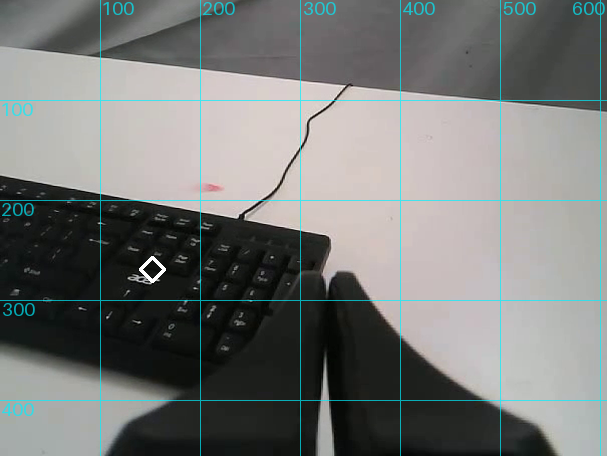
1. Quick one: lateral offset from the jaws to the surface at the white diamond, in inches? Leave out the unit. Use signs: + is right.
-4.5
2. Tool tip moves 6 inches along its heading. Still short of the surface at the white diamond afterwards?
Yes
